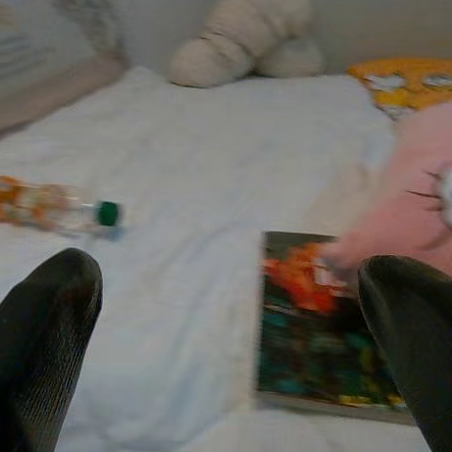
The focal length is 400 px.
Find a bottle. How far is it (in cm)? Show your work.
Pixel: (58, 208)
Opposite edges: (47, 230), (54, 184)
Size in the image = √((54 − 47)² + (230 − 184)²) = 47 px
Actual size ≈ 5.8 cm
Depth = focal length × actual size ÷ size in the image = 400 × 5.8 ÷ 47 = 49.4 cm
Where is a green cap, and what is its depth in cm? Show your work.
Pixel: (108, 211)
Opposite edges: (95, 212), (120, 215)
Size in the image = √((120 − 95)² + (215 − 212)²) = 25 px
Actual size ≈ 2.8 cm
Depth = focal length × actual size ÷ size in the image = 400 × 2.8 ÷ 25 = 44.8 cm
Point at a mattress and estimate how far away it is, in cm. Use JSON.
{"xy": [215, 167], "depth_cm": 64.1}
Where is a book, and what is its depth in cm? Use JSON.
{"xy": [322, 363], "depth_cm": 30.9}
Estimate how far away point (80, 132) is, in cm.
81.6
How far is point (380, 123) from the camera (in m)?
0.793
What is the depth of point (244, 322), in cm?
35.5
